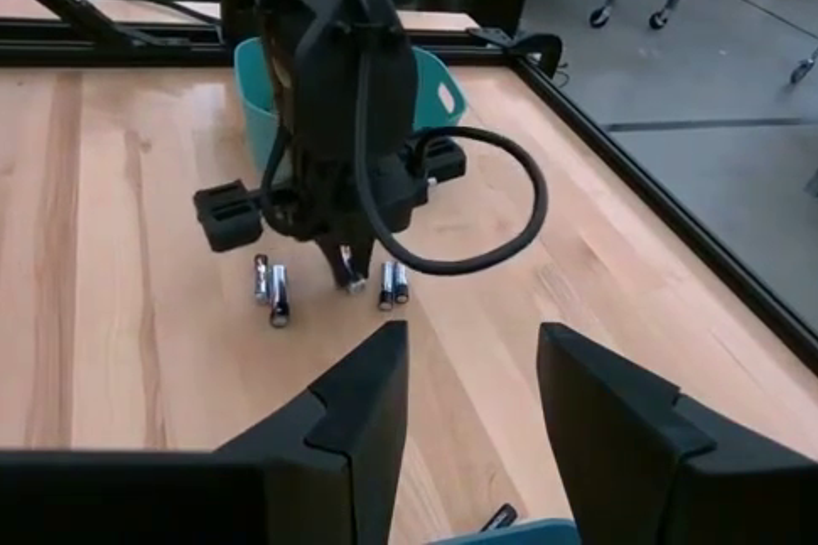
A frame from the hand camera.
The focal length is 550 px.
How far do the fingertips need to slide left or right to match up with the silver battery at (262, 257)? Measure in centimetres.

Maybe 13.7 centimetres to the left.

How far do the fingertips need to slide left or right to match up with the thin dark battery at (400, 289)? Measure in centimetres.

Maybe 3.1 centimetres to the left.

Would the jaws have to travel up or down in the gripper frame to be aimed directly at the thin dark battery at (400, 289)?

It's down in the gripper's frame.

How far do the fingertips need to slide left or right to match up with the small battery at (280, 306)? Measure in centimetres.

Maybe 11.4 centimetres to the left.

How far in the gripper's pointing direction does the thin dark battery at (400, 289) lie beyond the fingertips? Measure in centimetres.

Approx. 28.6 centimetres.

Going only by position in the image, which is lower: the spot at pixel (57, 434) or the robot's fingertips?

The spot at pixel (57, 434) is lower in the image.

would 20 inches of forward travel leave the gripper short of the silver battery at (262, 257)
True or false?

false

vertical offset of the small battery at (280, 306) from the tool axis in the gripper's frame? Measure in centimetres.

Move 12.0 centimetres down.

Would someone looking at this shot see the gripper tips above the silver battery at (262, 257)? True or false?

False.

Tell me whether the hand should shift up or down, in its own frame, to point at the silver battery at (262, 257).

The gripper should go down.

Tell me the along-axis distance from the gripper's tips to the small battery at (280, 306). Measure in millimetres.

I'd say 249 millimetres.

